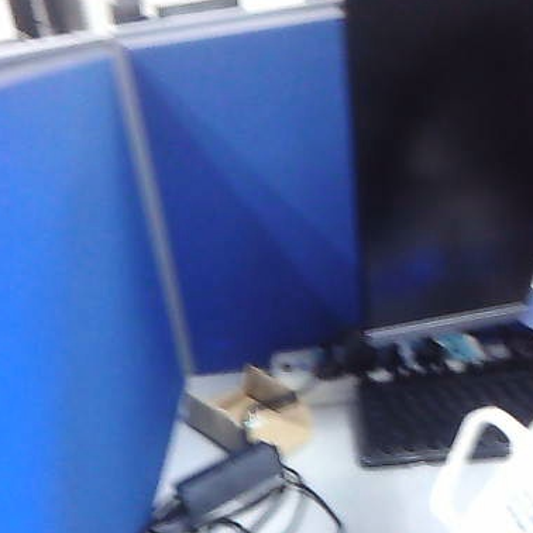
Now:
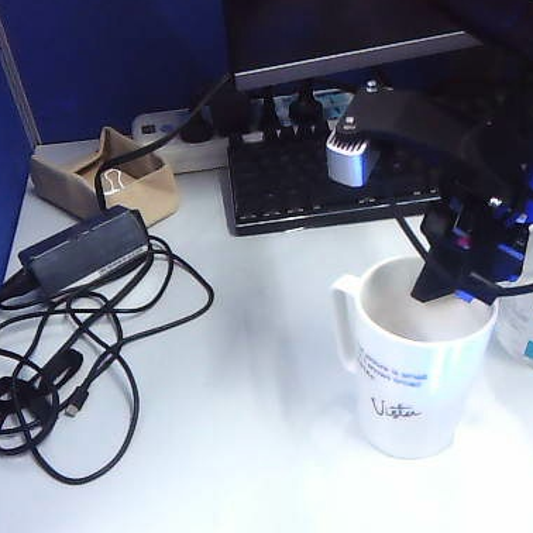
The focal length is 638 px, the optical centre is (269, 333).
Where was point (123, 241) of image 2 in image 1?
[261, 472]
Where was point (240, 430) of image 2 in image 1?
out of view
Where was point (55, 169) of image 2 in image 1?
[206, 404]
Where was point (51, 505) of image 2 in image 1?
out of view
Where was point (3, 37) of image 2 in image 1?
[173, 295]
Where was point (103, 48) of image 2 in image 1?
[252, 301]
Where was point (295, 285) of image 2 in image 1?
[422, 525]
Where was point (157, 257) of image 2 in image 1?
[290, 488]
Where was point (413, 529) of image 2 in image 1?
out of view
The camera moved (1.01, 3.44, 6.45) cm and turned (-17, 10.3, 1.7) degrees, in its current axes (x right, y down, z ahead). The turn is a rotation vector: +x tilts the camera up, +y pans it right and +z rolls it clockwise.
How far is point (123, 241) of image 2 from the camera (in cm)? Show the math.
Same point in image 1: (261, 472)
Lens distortion: small
With the camera's turn undone = (261, 472) rotated by (17, -10.3, -1.7) degrees = (147, 283)
Parallax in y = 283 - 241 = 42 px
Pixels from centre = 283 - 333 = -50 px
Depth = (focal length · move down - pixels from centre · move ahead) / parallax = (638 · 3.44 - (-50) · 6.45) / 42 = (2194.72 - (-322.5)) / 42 = 2517.22 / 42 = 59.9 cm
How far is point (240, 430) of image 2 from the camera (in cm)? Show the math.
Same point in image 1: out of view, so can't triangulate
Depth ≈ 47.8 cm
